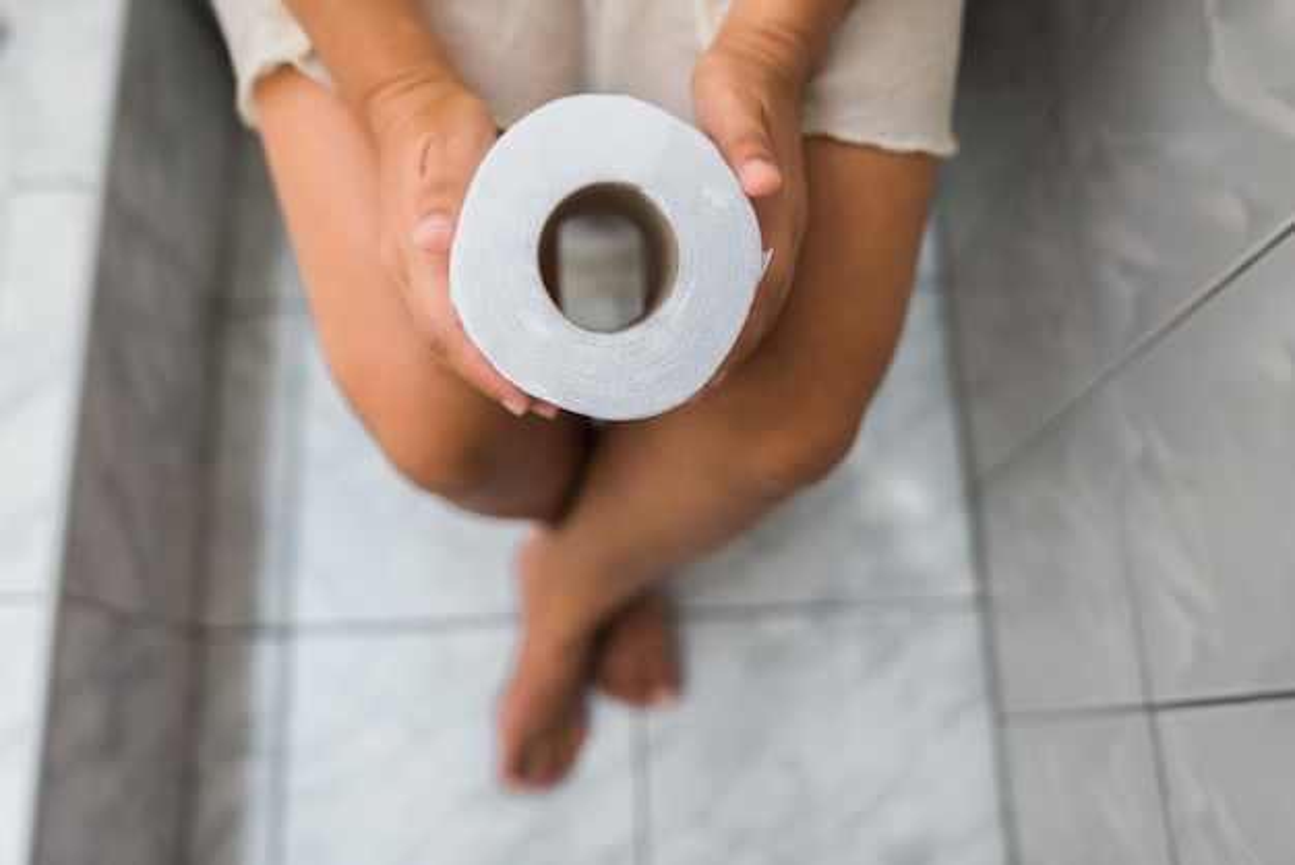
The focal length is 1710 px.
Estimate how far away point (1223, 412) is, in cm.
67.9
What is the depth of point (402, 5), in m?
0.671
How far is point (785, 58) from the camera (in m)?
0.651
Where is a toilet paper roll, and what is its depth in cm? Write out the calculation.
Position in the image: (669, 224)
Opposite edges: (578, 96), (631, 419)
Apparent size = √((631 − 578)² + (419 − 96)²) = 327 px
Actual size ≈ 11.0 cm
Distance from the camera = focal length × actual size ÷ apparent size = 1710 × 11.0 ÷ 327 = 57.5 cm
